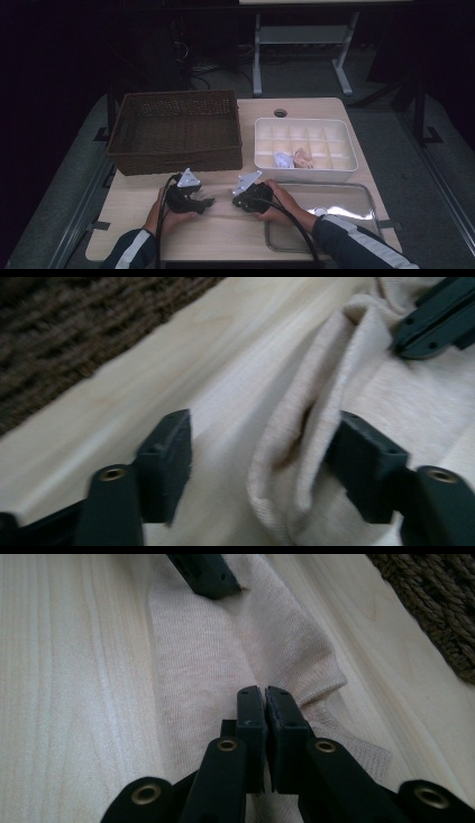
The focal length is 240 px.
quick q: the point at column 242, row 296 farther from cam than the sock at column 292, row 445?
Yes
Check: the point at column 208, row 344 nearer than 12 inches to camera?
Yes
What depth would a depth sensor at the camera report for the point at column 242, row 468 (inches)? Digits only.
4.3
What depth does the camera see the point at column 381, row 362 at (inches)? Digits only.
4.4
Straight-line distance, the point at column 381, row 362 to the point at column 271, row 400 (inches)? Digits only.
2.1
